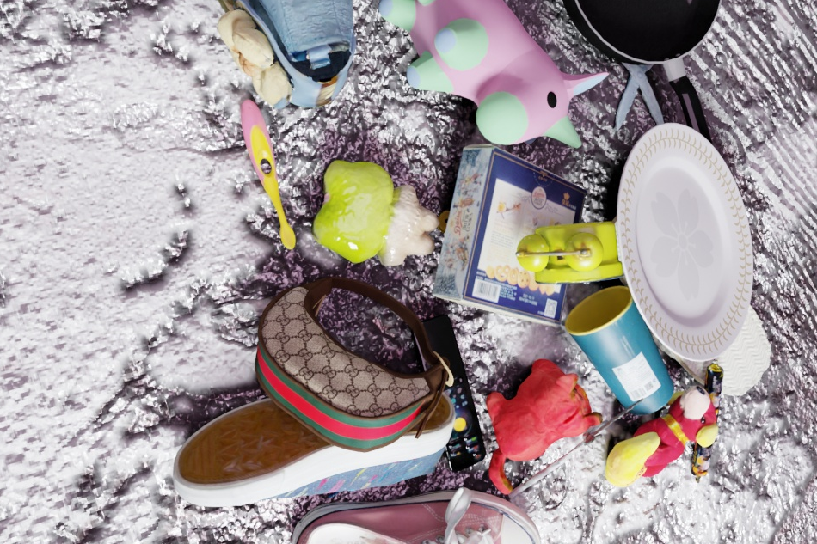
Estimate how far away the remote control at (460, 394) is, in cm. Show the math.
Opposite edges: (435, 316), (468, 468)
Actual size parallel to the image plane ≈ 15.0 cm
Apparent size = √((468 − 435)² + (468 − 316)²) = 156 px
Focal length ≈ 790 px
Depth = focal length × actual size ÷ apparent size = 790 × 15.0 ÷ 156 = 76.0 cm
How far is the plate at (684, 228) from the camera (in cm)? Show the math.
Opposite edges: (658, 124), (711, 360)
Actual size parallel to the image plane ≈ 24.6 cm
Apparent size = √((711 − 658)² + (360 − 124)²) = 242 px
Depth = focal length × actual size ÷ apparent size = 790 × 24.6 ÷ 242 = 80.3 cm
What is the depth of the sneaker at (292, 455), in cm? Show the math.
Opposite edges: (175, 462), (454, 424)
Actual size parallel to the image plane ≈ 24.4 cm
Apparent size = √((454 − 175)² + (462 − 424)²) = 282 px
Depth = focal length × actual size ÷ apparent size = 790 × 24.4 ÷ 282 = 68.4 cm
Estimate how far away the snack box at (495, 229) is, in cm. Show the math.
Opposite edges: (525, 160), (492, 311)
Actual size parallel to the image plane ≈ 14.9 cm
Apparent size = √((525 − 492)² + (311 − 160)²) = 155 px
Depth = focal length × actual size ÷ apparent size = 790 × 14.9 ÷ 155 = 75.9 cm
